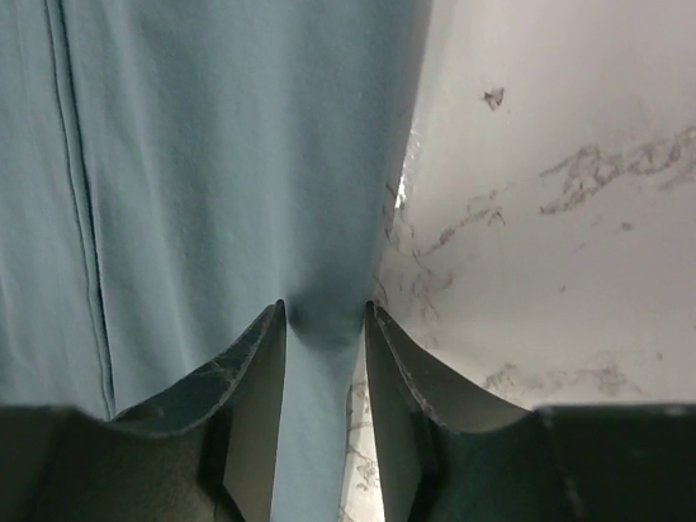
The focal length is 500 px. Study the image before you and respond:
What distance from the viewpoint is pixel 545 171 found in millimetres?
116

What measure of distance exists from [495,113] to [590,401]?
3.13 inches

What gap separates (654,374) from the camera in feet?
0.404

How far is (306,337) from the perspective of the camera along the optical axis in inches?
6.43

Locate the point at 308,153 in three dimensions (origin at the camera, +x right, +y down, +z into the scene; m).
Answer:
(-0.011, -0.030, 0.136)

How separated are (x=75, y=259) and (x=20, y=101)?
6.5 centimetres

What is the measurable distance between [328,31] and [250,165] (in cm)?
4.8

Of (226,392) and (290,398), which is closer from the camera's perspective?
(226,392)

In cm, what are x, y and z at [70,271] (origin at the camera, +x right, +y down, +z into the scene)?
(-12.2, 0.5, 21.3)

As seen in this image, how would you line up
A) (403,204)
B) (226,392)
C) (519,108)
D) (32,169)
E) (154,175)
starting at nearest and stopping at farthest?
1. (226,392)
2. (519,108)
3. (403,204)
4. (154,175)
5. (32,169)

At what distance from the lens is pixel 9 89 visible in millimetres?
182

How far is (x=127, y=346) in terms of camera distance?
0.698ft

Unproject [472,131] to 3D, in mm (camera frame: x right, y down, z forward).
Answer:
(30, -31, 119)

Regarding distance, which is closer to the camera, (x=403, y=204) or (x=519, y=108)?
(x=519, y=108)

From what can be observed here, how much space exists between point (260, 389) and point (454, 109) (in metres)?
0.078

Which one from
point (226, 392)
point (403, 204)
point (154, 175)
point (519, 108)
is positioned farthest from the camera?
point (154, 175)

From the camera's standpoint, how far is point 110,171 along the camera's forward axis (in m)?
0.178

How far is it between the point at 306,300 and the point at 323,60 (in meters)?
0.072

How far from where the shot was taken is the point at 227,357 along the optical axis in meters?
0.103

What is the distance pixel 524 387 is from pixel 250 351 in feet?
0.262

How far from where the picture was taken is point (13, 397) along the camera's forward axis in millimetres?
290

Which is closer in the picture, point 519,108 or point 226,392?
point 226,392

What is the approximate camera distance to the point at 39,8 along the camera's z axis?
0.160 meters
